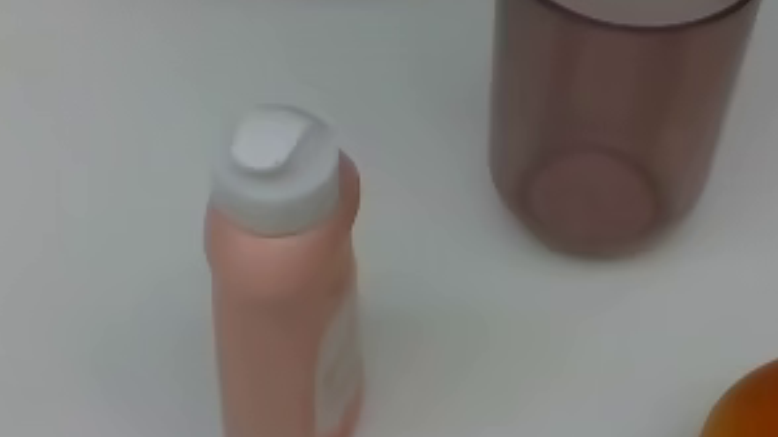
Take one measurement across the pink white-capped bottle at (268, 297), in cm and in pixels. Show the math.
Actual size ≈ 3.3 cm
Edges: (211, 299), (354, 295)
Apparent size = √((354 − 211)² + (299 − 295)²) = 143 px
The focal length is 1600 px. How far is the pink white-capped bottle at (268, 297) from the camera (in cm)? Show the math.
Distance from the camera = focal length × actual size ÷ apparent size = 1600 × 3.3 ÷ 143 = 36.9 cm
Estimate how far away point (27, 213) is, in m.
0.470
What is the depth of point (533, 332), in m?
0.450
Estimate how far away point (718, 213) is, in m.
0.478
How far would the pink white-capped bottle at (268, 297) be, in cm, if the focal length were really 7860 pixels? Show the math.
Distance from the camera = focal length × actual size ÷ apparent size = 7860 × 3.3 ÷ 143 = 181.4 cm
